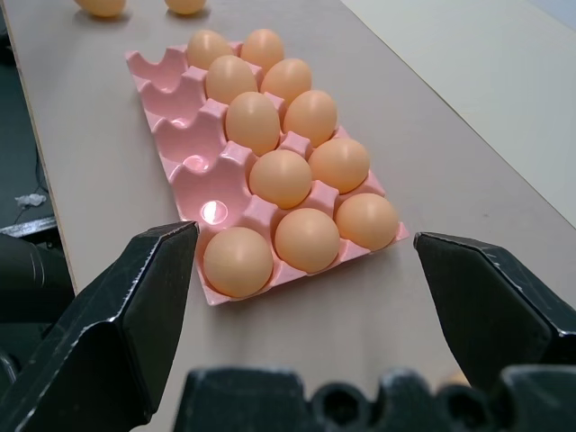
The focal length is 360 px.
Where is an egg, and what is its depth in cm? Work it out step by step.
Pixel: (366, 220)
Opposite edges: (340, 207), (396, 233)
Apparent size = √((396 - 340)² + (233 - 207)²) = 62 px
Physical size ≈ 3.8 cm
Depth = focal length · physical size / apparent size = 360 · 3.8 / 62 = 22.1 cm
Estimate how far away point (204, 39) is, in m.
0.291
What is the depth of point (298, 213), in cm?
21.1
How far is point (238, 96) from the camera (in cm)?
25.6
